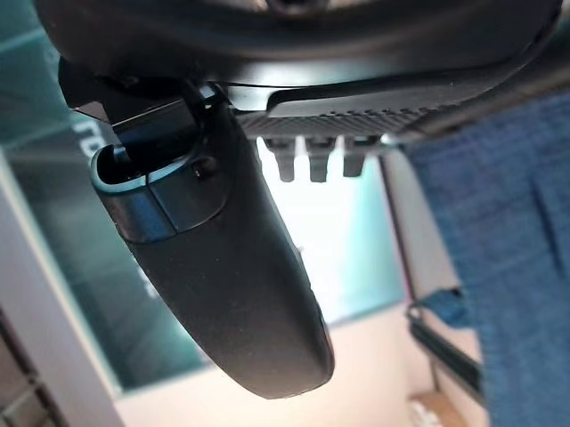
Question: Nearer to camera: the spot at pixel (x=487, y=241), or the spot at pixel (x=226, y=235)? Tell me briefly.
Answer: The spot at pixel (x=226, y=235) is nearer.

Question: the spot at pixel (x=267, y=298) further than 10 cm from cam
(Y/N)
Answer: N

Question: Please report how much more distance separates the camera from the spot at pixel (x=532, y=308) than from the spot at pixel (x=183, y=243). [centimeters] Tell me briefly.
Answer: It's 18.5 cm farther away.

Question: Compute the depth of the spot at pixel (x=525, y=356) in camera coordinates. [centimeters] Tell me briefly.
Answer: I'd say 24.2 cm.

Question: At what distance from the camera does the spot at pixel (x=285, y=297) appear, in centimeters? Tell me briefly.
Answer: Estimated at 7.3 cm.

